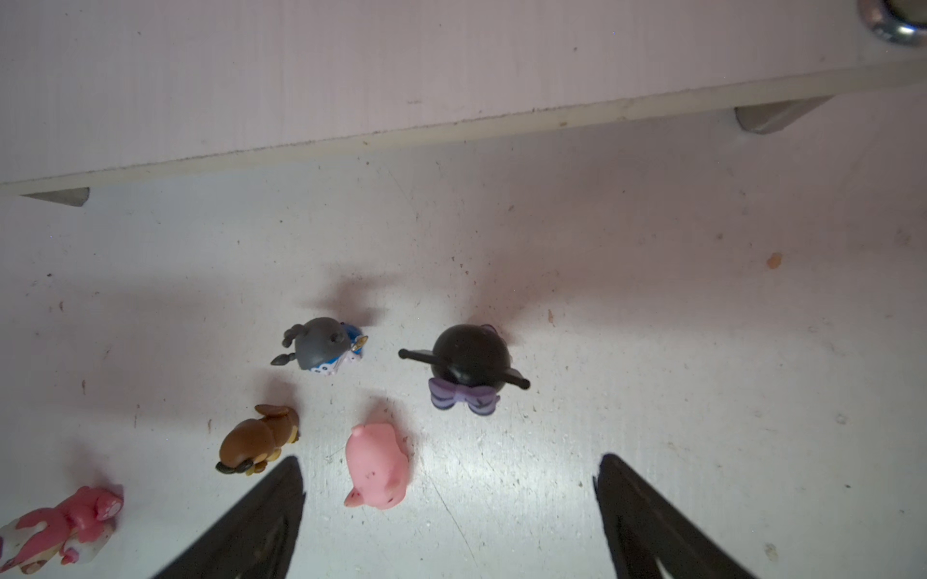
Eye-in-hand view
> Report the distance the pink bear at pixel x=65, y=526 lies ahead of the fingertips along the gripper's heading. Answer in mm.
68 mm
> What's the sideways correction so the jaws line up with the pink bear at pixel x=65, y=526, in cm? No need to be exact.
left: 27 cm
